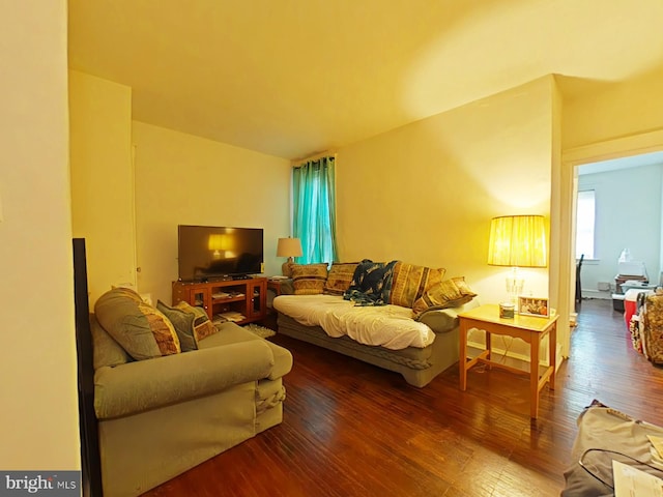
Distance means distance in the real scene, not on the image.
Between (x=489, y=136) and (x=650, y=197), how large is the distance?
16.3 ft

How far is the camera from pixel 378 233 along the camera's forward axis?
12.8 feet

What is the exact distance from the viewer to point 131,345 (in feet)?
4.66

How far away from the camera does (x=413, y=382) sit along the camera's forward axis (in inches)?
91.3

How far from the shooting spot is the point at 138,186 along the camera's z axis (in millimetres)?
3463

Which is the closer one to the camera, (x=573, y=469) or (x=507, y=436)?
(x=573, y=469)

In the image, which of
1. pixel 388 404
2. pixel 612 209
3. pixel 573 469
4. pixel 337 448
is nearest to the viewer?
pixel 573 469

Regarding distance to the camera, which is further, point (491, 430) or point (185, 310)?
point (185, 310)

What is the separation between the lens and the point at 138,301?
1716 mm

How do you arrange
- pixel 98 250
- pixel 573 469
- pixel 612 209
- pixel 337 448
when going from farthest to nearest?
pixel 612 209, pixel 98 250, pixel 337 448, pixel 573 469

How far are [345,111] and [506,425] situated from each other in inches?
121

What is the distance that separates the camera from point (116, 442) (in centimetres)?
130

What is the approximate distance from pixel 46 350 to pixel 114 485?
104cm

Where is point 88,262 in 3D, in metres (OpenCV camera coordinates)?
(-2.05, 0.12, 2.45)

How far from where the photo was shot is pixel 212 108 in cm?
309

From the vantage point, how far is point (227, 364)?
150 centimetres

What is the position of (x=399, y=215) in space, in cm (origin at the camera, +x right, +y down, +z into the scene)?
(86, -41, 366)

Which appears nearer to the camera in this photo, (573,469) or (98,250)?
(573,469)

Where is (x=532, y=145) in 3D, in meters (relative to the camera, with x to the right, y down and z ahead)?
(1.79, -0.92, 2.58)

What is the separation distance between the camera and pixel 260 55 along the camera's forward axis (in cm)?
220

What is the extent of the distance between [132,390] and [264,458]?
78 centimetres

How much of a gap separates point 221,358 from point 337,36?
2179 mm

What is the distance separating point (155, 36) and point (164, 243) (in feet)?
7.87
